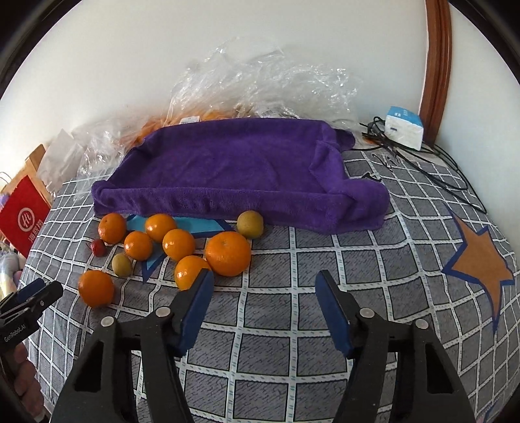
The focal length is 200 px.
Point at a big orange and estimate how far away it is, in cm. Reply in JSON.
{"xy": [228, 249], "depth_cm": 16.2}
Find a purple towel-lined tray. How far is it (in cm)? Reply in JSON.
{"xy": [234, 169], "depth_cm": 27.0}
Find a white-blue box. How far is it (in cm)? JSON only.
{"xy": [405, 127], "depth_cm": 30.1}
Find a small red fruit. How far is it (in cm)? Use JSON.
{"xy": [98, 247], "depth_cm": 18.2}
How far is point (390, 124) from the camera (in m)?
0.321
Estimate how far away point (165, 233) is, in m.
0.187
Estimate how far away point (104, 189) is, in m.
0.218
